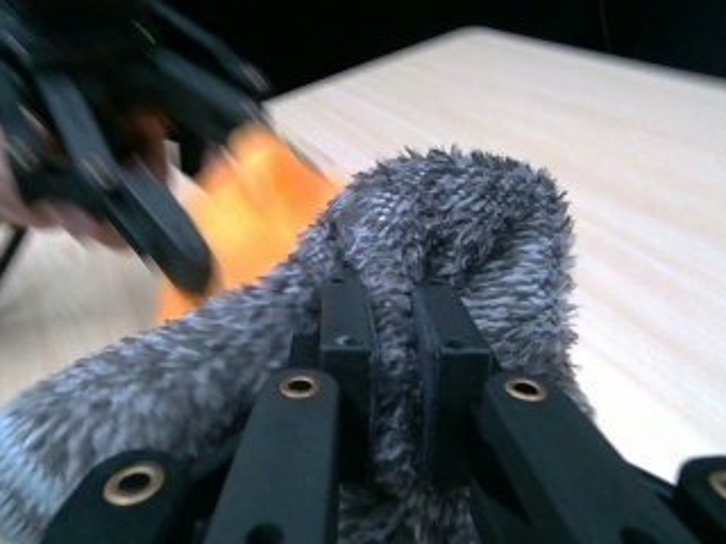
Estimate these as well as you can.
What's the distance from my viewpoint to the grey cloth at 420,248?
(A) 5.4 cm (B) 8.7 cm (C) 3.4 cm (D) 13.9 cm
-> B
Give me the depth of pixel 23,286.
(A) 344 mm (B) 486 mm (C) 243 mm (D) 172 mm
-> A
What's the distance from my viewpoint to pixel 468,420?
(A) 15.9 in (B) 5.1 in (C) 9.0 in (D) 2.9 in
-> D
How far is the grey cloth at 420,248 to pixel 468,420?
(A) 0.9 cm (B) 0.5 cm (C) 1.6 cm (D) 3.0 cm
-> D
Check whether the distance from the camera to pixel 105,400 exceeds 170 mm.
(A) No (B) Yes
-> A
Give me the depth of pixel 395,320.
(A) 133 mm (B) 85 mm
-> B
